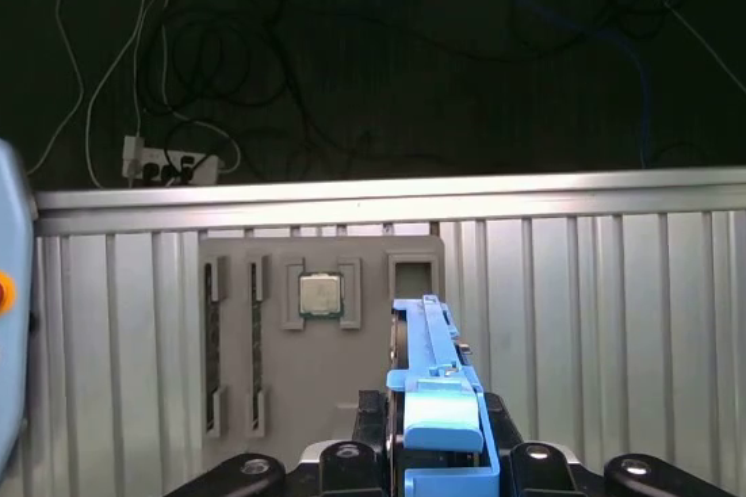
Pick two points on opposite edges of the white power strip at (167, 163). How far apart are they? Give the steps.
True size ≈ 22.3 cm
Endpoints: (124, 156), (217, 173)
Apparent size = √((217 - 124)² + (173 - 156)²) = 95 px
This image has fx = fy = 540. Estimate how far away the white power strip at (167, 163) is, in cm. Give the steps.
Distance from the camera = focal length × true size / apparent size = 540 × 22.3 / 95 = 126.8 cm
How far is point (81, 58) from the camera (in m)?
1.28
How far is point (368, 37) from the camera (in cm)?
127.7
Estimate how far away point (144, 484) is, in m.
0.45
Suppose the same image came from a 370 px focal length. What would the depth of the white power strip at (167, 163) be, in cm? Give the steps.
Distance from the camera = focal length × true size / apparent size = 370 × 22.3 / 95 = 86.9 cm
